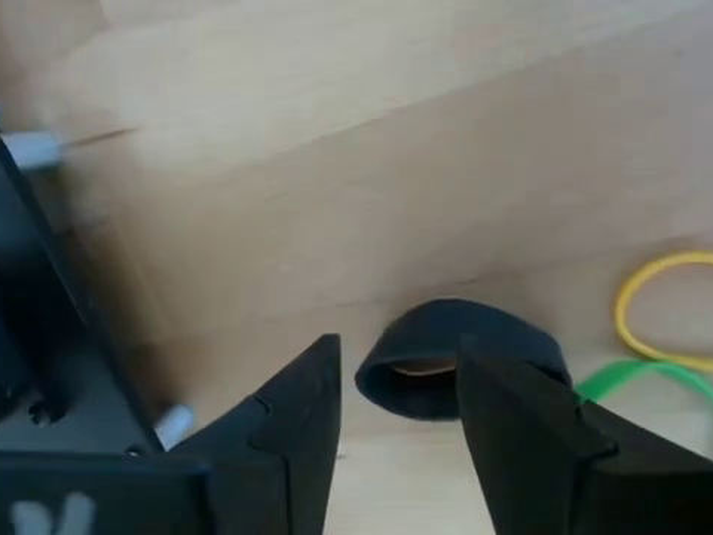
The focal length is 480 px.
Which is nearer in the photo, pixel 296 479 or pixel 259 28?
pixel 296 479

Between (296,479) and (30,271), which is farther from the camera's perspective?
(30,271)

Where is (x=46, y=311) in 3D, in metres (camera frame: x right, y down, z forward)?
(-0.097, 0.014, 0.146)

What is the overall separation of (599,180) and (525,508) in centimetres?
7.6

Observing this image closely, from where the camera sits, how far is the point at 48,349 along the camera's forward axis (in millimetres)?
150

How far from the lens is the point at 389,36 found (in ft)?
0.370

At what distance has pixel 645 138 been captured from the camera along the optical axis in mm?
107

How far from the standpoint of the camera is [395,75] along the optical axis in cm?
11.6

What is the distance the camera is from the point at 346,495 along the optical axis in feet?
0.570

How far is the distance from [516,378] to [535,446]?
0.048 ft

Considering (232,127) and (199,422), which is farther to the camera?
(199,422)

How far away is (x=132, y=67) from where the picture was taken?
133mm

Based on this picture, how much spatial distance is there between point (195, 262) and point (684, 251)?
0.134 m

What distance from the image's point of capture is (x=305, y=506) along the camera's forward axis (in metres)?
0.067

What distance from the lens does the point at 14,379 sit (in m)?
0.138

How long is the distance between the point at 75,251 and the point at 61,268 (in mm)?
27

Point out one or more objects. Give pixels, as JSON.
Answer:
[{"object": "wide dark band", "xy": [456, 357]}]

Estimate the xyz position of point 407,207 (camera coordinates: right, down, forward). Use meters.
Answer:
(0.013, -0.016, 0.127)
